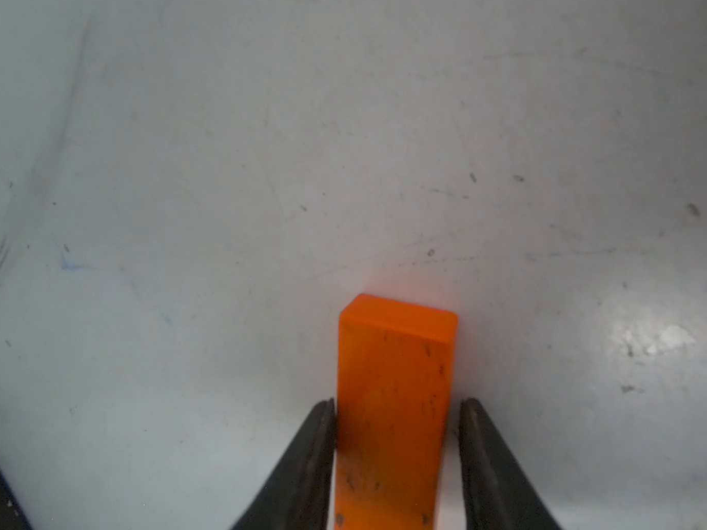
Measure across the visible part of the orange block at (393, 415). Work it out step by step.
True size ≈ 2.7 cm
Edge pixels: (338, 410), (446, 420)
Size in the image = sqrt((446 - 338)^2 + (420 - 410)^2) = 108 px
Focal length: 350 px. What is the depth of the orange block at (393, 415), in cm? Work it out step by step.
Depth = focal length * true size / size in the image = 350 * 2.7 / 108 = 8.8 cm
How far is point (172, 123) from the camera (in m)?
0.107
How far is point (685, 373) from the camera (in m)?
0.078
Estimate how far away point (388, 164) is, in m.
0.089
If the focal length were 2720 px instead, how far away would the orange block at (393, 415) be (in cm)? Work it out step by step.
Depth = focal length * true size / size in the image = 2720 * 2.7 / 108 = 68.0 cm
